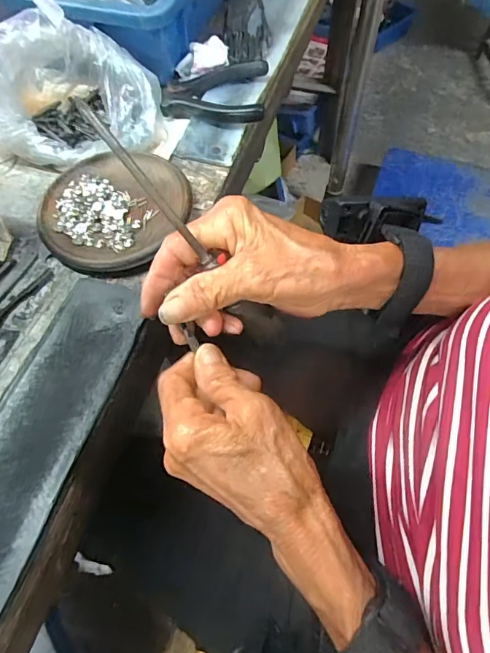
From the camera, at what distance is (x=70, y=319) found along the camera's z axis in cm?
28.5

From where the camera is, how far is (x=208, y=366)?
0.24 meters

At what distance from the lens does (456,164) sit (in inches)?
41.57

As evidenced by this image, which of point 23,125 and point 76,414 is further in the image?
point 23,125

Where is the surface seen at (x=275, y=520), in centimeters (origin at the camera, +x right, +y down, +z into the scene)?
(1.4, 9.0, 20.6)

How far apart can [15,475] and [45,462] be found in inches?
0.63

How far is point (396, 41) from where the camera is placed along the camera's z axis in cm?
151.9

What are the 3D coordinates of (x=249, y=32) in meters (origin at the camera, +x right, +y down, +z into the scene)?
(0.004, -0.308, 0.445)

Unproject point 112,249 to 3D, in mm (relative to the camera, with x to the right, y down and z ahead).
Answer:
(-96, -56, 316)

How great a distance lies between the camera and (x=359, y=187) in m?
1.26

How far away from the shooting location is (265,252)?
0.747 ft

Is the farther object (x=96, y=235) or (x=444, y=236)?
(x=444, y=236)

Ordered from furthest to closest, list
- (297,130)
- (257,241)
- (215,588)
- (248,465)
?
(297,130) → (215,588) → (257,241) → (248,465)

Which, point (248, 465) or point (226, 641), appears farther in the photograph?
point (226, 641)

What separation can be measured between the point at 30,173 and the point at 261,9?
0.30m

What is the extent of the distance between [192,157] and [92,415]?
0.23 meters

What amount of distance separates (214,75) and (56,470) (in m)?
0.36

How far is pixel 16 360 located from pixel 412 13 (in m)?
1.87

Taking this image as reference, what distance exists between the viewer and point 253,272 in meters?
0.22

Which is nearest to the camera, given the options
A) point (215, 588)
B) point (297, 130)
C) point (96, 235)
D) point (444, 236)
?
point (96, 235)

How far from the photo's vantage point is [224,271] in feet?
0.76

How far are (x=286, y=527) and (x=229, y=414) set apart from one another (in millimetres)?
58

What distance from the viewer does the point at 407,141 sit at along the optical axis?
1290mm
